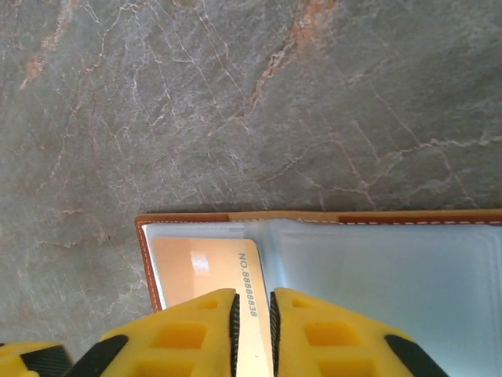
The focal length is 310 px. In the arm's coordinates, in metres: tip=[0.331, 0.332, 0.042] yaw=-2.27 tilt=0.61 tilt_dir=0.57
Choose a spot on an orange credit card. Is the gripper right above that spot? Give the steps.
Orange credit card: at (194, 267)
Spot straight below the gripper: (277, 280)
Offset right in the image ~ -0.037 m
Offset up in the image ~ -0.006 m, ignoring height (the point only appears above the landing spot because of the viewpoint)
Image right, in the arm's axes = (cos(yaw), sin(yaw)) = (cos(-2.27), sin(-2.27)) = (-0.644, -0.765)
Image up, in the arm's axes = (-sin(yaw), cos(yaw)) = (0.765, -0.644)
Move = offset right * image right + offset up * image up = -0.037 * (-0.644, -0.765) + (-0.006) * (0.765, -0.644) = (0.019, 0.032) m
Goal = tip + move = (0.331, 0.332) + (0.019, 0.032) = (0.350, 0.364) m
Length of the move = sqrt(0.019**2 + 0.032**2) = 0.037 m
Lined up (within 0.02 m)? 0.037 >= 0.02, so no
